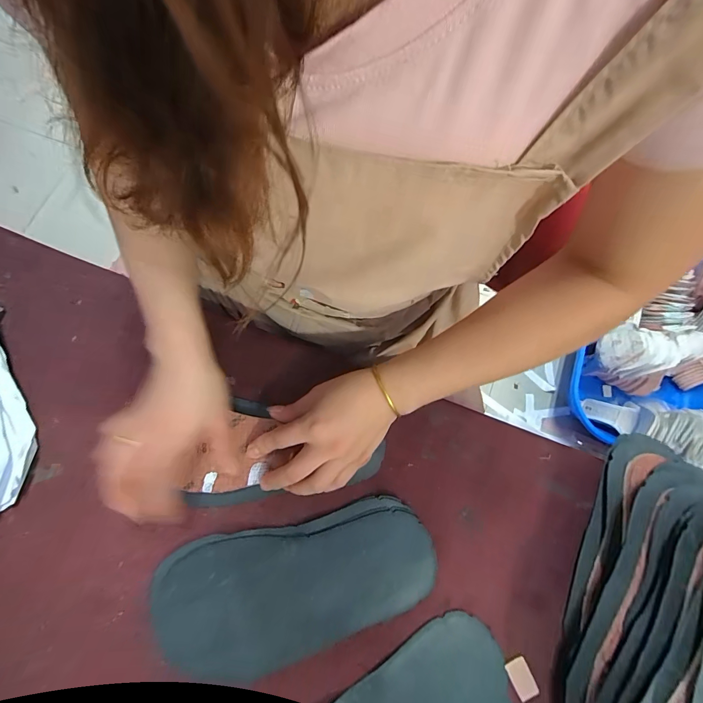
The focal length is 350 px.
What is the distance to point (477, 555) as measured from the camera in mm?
339

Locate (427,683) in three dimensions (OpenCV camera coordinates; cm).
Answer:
(6.6, 29.0, 31.0)

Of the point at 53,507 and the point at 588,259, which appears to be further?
the point at 53,507

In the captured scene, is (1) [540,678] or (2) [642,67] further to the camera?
(1) [540,678]

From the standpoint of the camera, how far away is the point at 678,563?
10.77 inches

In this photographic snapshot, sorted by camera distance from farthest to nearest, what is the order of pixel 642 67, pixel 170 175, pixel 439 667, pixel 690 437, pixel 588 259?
pixel 690 437 > pixel 439 667 > pixel 588 259 > pixel 170 175 > pixel 642 67

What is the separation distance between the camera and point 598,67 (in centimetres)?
12.7

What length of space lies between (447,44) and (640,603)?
0.395m

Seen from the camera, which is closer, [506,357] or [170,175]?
[170,175]

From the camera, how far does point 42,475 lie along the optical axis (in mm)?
343

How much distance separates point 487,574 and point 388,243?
0.324m

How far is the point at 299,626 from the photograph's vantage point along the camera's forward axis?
0.305 meters

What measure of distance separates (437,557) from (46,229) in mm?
1549

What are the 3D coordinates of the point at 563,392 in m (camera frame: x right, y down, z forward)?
(0.642, 0.124, 1.072)

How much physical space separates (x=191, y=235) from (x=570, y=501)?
1.337ft

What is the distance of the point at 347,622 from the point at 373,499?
0.102m

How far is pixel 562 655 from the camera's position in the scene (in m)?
0.317

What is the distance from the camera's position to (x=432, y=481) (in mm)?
357

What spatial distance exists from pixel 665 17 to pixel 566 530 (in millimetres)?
385

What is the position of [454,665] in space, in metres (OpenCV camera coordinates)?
(0.091, 0.276, 0.312)

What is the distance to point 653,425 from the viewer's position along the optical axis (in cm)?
80.4

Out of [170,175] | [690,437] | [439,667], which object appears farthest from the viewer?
[690,437]

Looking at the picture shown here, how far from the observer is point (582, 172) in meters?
0.148
